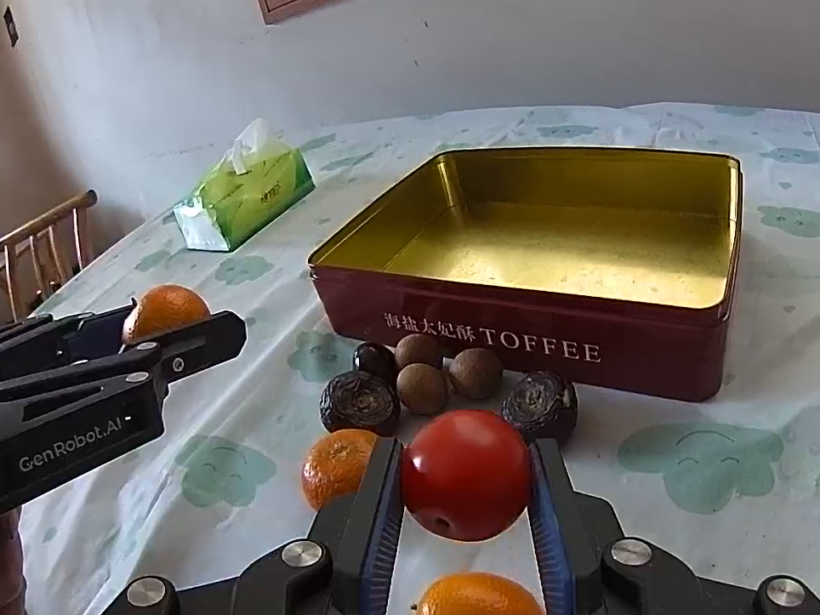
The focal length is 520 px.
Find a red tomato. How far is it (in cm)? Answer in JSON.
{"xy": [465, 487], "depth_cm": 10.6}
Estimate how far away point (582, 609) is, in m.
0.069
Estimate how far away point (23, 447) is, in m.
0.091
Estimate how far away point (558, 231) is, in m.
0.365
